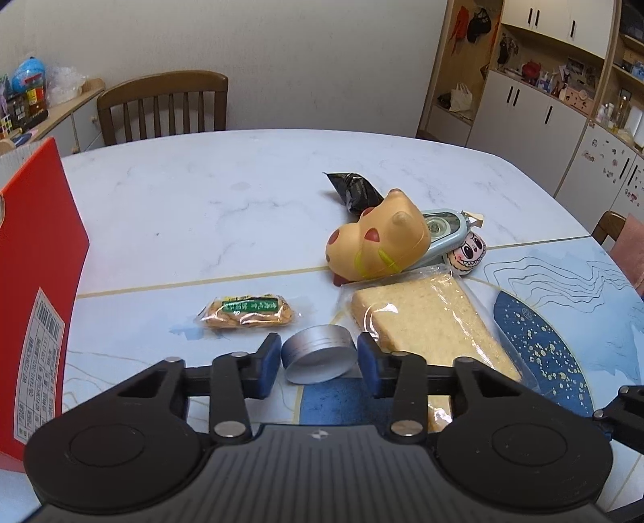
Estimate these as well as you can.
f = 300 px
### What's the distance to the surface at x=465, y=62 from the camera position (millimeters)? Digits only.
2177

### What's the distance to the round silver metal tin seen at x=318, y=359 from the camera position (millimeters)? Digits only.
137

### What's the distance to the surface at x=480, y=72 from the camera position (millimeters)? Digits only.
1962

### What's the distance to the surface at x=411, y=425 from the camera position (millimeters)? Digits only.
60

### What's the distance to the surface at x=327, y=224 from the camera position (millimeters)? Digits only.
274

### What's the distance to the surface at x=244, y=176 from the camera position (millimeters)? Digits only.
321

